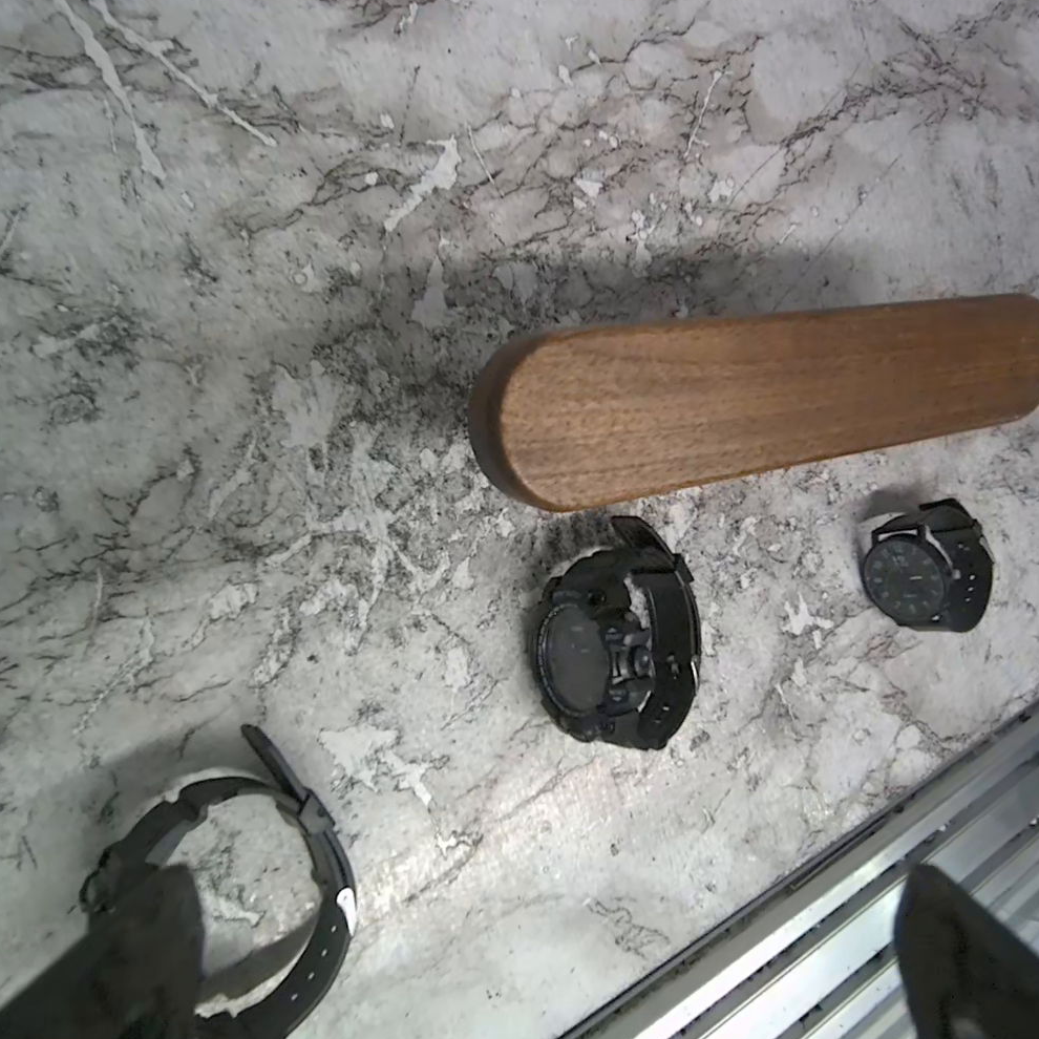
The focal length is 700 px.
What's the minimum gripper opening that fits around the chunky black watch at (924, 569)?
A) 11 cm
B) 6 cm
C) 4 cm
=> B
